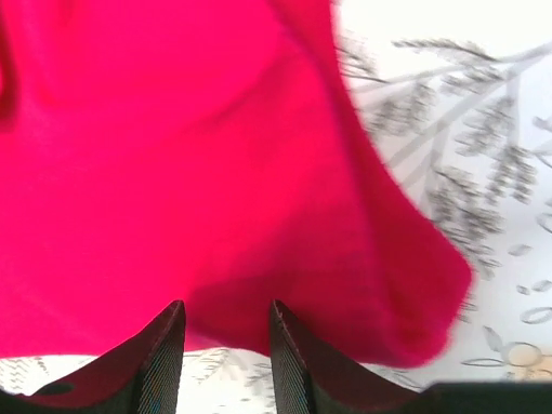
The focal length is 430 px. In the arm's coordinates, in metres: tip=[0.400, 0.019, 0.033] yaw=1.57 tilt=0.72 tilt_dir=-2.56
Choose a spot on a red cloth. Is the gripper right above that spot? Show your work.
Red cloth: at (115, 156)
Where the gripper would land: (245, 294)
Offset right in the picture ≈ -0.054 m
Offset up in the picture ≈ 0.051 m
Picture right, in the arm's axes = (cos(yaw), sin(yaw)) = (cos(1.57), sin(1.57)) = (0.001, 1.000)
Picture up, in the arm's axes = (-sin(yaw), cos(yaw)) = (-1.000, 0.001)
Move = offset right * picture right + offset up * picture up = -0.054 * (0.001, 1.000) + 0.051 * (-1.000, 0.001) = (-0.051, -0.054) m
New position = tip + move = (0.400, 0.019) + (-0.051, -0.054) = (0.349, -0.035) m
Length of the move = sqrt((-0.051)^2 + (-0.054)^2) = 0.074 m
Lined up (within 0.02 m)? 0.074 >= 0.02, so no
